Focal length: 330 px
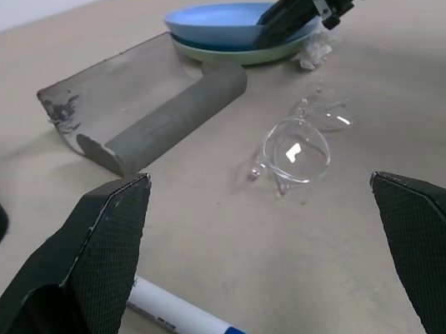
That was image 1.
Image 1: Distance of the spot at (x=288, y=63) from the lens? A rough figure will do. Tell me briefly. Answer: About 0.36 meters from the camera.
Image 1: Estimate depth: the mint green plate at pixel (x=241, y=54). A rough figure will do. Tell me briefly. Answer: 0.35 meters from the camera.
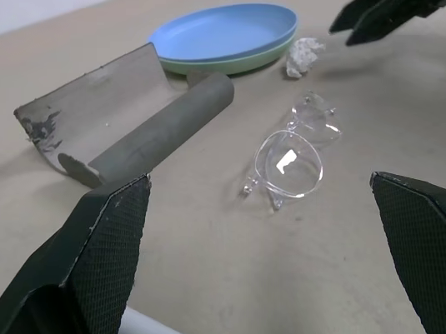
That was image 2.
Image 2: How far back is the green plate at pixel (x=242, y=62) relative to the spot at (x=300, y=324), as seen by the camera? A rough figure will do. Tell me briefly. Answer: 0.21 meters.
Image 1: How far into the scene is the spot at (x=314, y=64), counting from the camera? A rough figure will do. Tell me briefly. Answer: Roughly 0.34 meters.
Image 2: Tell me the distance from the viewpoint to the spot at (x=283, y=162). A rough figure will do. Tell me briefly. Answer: The depth is 0.24 meters.
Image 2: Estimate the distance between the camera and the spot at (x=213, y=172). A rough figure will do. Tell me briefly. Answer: It's 0.24 meters away.
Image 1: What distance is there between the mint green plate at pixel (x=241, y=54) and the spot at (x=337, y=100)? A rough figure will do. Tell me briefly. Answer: That's roughly 0.12 meters.
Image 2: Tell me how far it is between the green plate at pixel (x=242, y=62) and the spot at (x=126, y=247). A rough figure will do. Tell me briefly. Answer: Best guess: 0.31 meters.
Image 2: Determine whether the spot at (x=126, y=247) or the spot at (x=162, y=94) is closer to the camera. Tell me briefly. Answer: The spot at (x=126, y=247) is in front.
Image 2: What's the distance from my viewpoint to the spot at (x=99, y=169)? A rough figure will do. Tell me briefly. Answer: That's 0.22 meters.
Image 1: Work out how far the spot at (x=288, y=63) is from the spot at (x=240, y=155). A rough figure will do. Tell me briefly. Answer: They're about 0.16 meters apart.
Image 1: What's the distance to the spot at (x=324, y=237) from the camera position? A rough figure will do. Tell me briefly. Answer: That's 0.18 meters.
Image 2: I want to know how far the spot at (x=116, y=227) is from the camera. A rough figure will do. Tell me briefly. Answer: 0.08 meters or so.
